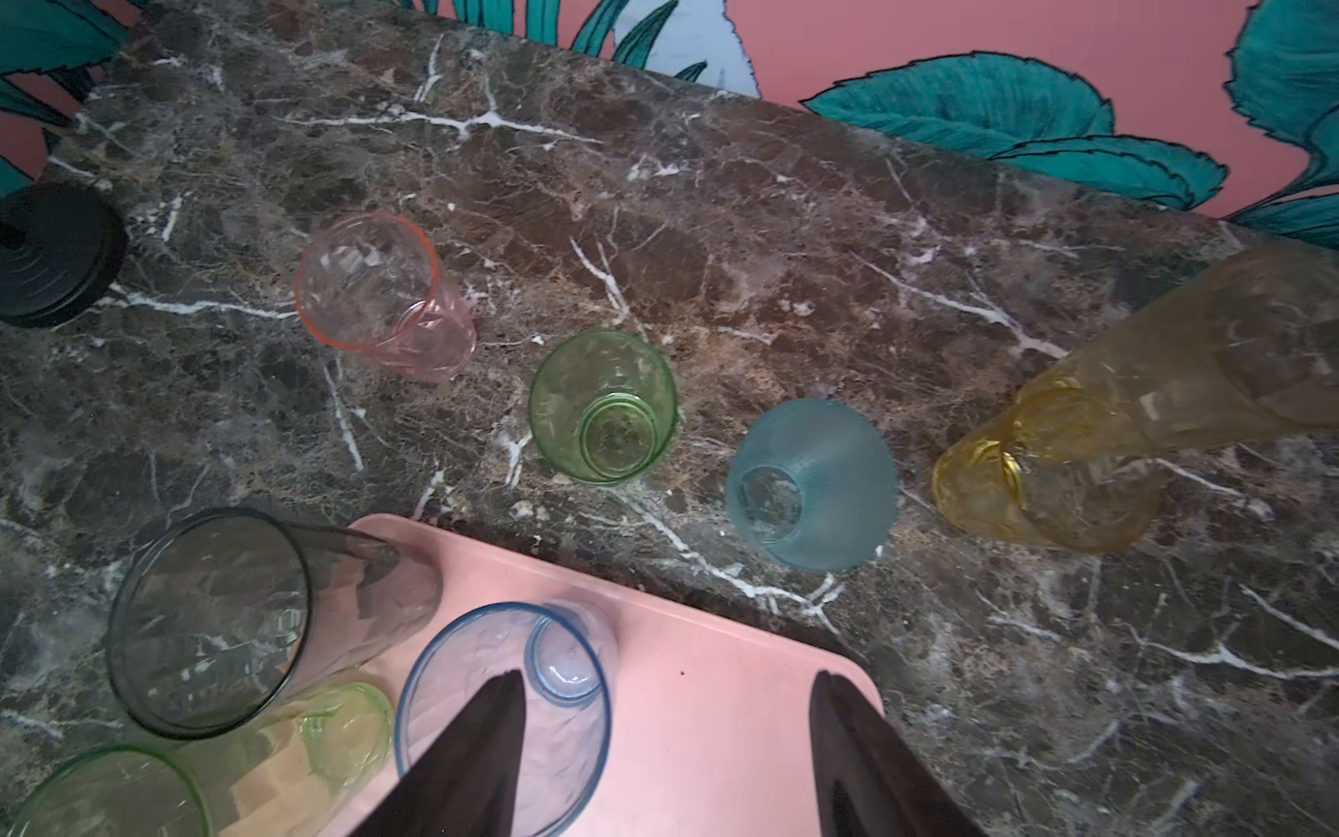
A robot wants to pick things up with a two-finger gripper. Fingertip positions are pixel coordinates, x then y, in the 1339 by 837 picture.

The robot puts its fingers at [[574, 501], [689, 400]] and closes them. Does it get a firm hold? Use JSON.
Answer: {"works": true}

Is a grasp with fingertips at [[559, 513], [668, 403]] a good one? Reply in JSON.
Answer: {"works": false, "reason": "finger_hits_object"}

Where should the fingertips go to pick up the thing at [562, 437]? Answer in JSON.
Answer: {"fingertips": [[630, 407], [685, 379]]}

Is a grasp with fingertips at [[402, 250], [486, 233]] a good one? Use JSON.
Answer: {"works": false, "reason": "finger_hits_object"}

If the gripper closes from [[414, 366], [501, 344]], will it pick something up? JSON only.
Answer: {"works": false, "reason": "finger_hits_object"}

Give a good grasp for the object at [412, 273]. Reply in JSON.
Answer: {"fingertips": [[340, 368], [471, 302]]}

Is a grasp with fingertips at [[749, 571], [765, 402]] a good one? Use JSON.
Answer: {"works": true}

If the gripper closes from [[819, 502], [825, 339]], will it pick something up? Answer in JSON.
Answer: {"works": false, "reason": "finger_hits_object"}

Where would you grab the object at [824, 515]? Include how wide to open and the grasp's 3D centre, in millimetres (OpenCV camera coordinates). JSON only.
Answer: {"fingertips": [[748, 419], [827, 579]], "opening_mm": 90, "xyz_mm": [68, 33, 258]}

